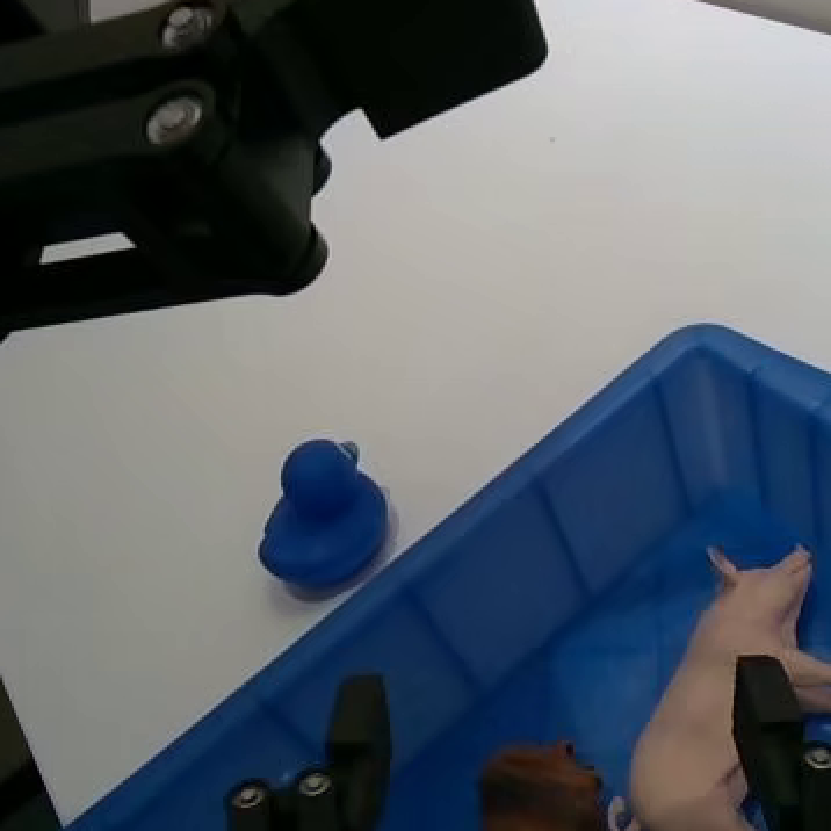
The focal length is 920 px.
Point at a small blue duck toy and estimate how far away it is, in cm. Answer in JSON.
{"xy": [330, 521], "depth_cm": 32.6}
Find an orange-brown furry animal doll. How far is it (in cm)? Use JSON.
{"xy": [542, 799], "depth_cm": 23.8}
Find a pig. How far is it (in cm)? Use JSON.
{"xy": [685, 788], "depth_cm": 23.5}
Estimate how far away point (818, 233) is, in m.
0.386
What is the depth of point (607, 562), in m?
0.294
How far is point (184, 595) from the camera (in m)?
0.358
